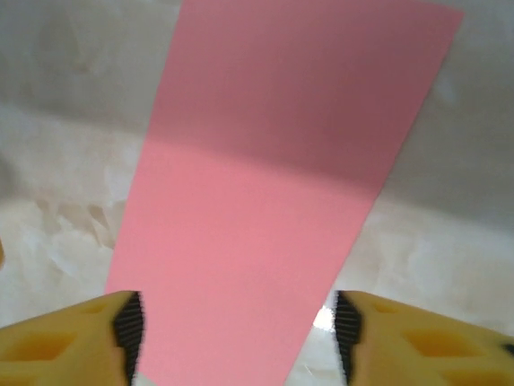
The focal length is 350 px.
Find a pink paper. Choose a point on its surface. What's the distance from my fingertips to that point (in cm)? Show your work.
Where the fingertips would meet: at (239, 307), depth ≈ 9.3 cm
Pink paper: at (300, 74), depth ≈ 13.1 cm
Forward = object depth - fingertip depth = 13.1 - 9.3 = 3.8 cm
Right of the fingertips ≈ 2.3 cm
Down from the fingertips ≈ -7.2 cm
Distance = √(forward² + right² + down²) = √(3.8² + 2.3² + (-7.2)²) = 8.5 cm
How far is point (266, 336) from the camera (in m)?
0.153
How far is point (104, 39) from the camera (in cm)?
15.8
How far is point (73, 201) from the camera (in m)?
0.180
